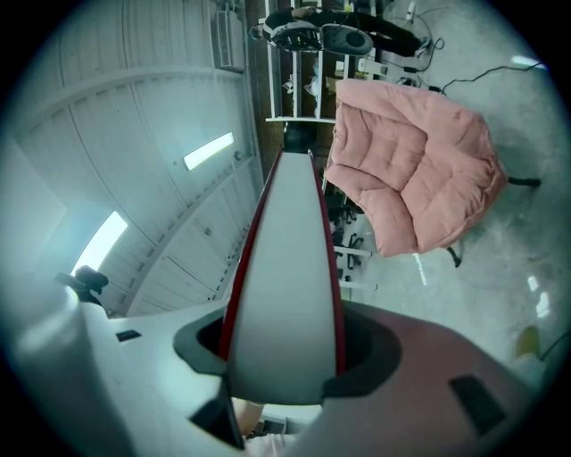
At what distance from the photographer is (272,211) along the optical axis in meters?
0.105

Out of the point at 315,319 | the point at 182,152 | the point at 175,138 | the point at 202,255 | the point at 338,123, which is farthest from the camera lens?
the point at 202,255

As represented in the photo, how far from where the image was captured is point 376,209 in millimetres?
603

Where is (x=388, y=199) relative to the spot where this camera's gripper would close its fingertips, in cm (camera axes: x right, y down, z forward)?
(51.6, -20.4, 47.2)

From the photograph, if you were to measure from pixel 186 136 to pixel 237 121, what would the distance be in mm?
1557

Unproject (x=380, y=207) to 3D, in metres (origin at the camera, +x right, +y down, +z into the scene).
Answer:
(0.460, -0.109, 0.586)

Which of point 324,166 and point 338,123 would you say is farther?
point 324,166

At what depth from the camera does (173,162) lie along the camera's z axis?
1453 millimetres

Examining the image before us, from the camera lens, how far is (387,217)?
1.744 feet

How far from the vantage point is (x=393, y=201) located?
559mm

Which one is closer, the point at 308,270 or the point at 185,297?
the point at 308,270

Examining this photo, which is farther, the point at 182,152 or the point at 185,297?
the point at 185,297

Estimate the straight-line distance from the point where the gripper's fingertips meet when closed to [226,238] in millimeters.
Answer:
3367

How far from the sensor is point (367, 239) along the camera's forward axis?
2023 millimetres

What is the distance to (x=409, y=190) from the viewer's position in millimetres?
521

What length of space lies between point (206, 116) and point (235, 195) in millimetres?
1863

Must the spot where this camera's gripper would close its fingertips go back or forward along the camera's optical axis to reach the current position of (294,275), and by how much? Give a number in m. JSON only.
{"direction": "back", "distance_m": 0.027}

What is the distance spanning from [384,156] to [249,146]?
3494mm

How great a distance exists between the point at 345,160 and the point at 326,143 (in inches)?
88.77

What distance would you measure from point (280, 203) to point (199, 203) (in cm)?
246.3

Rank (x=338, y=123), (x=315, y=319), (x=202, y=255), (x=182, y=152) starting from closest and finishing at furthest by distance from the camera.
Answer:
1. (x=315, y=319)
2. (x=338, y=123)
3. (x=182, y=152)
4. (x=202, y=255)

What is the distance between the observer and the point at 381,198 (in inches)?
23.83

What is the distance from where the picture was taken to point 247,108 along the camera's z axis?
7.786 ft

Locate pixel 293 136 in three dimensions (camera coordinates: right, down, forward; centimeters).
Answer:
(14.0, -193.9, 247.5)

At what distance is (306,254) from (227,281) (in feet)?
11.816

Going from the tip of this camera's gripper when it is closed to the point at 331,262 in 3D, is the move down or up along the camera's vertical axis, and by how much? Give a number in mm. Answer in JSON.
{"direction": "up", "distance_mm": 31}

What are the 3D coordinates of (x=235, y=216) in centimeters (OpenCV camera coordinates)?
(-135.1, -34.7, 343.0)
